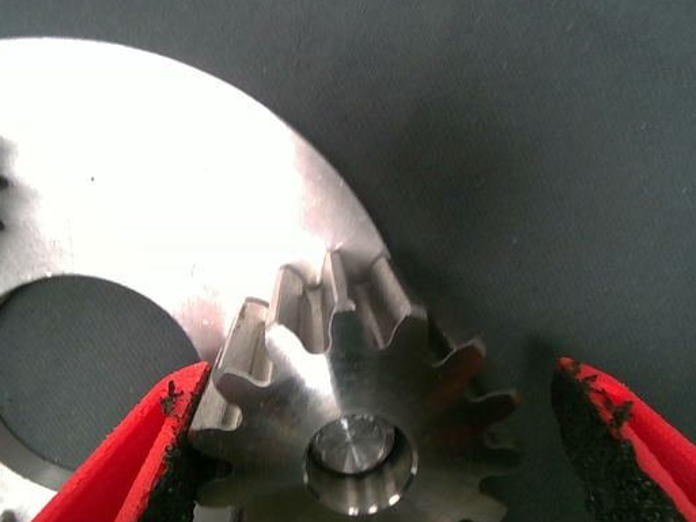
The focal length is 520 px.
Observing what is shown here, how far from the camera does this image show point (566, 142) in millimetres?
109

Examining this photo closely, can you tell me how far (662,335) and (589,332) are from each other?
0.018 metres

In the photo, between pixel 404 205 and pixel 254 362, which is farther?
pixel 404 205

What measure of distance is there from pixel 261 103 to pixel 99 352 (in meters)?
0.064

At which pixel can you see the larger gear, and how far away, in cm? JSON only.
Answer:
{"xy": [347, 450], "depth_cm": 8.3}

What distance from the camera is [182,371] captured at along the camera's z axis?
3.55 inches

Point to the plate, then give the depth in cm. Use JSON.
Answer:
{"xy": [144, 199], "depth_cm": 9.9}

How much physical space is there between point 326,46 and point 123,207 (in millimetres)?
50

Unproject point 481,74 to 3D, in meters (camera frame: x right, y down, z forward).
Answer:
(0.027, -0.038, 0.104)

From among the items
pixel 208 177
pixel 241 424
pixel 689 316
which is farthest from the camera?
pixel 689 316

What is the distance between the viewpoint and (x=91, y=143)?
95 millimetres

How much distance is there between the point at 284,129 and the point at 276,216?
0.055 feet

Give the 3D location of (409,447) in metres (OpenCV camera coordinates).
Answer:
(0.009, 0.028, 0.080)

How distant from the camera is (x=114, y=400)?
0.116 metres

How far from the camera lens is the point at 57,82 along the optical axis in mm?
93

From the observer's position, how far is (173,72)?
94 millimetres

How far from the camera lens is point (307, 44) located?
99 mm

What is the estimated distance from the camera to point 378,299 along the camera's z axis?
3.48 inches

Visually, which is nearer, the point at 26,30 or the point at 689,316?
the point at 26,30
